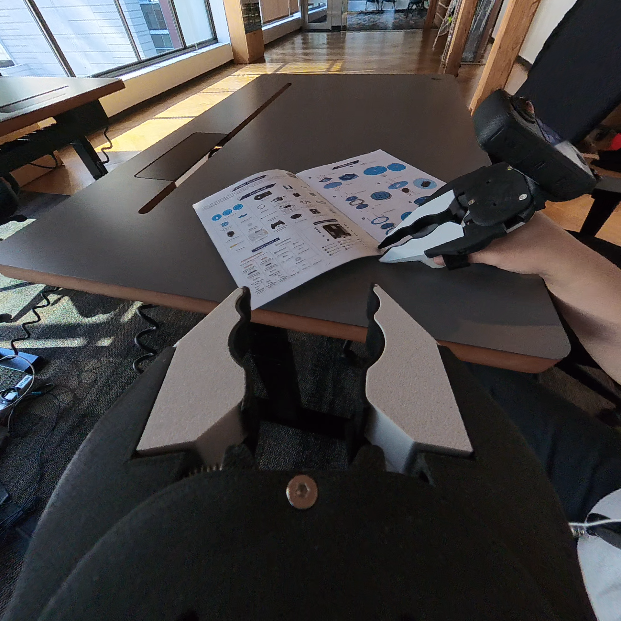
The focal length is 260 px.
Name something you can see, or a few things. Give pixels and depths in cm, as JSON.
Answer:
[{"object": "open booklet", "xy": [295, 232], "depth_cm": 35.7}, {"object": "dark table", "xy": [134, 235], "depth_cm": 39.4}]

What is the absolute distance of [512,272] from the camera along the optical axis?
12.59 inches

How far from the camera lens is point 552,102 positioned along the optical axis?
55.5 cm

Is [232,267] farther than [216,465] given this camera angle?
Yes

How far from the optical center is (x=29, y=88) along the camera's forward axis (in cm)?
113.4

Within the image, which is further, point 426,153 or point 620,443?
point 426,153

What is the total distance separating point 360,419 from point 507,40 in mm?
3100

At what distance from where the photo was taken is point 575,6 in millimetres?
705

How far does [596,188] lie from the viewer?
25.21 inches

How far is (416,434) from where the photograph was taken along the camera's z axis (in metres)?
0.064

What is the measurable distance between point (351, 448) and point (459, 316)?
2.499 feet

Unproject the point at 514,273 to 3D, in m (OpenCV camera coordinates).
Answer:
(0.250, -0.045, 0.320)

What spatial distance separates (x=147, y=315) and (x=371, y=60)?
6164 millimetres

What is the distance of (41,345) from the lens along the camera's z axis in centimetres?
120.7

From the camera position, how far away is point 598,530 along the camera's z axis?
0.913 feet

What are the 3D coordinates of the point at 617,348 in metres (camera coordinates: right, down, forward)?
(0.341, 0.042, 0.289)

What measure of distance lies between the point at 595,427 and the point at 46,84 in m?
2.140

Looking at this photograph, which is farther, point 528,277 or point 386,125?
point 386,125
